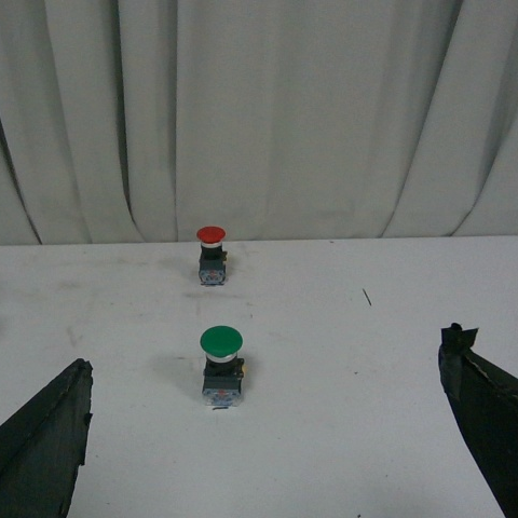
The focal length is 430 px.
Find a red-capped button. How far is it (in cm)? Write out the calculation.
Location: (208, 234)
Endpoints: (196, 235), (225, 235)
Apparent size = 225 - 196 = 29 px
Physical size ≈ 3.7 cm
Distance = focal length * physical size / apparent size = 430 * 3.7 / 29 = 54.9 cm
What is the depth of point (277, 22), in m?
0.52
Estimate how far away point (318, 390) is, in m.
0.43
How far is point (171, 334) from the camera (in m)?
0.51
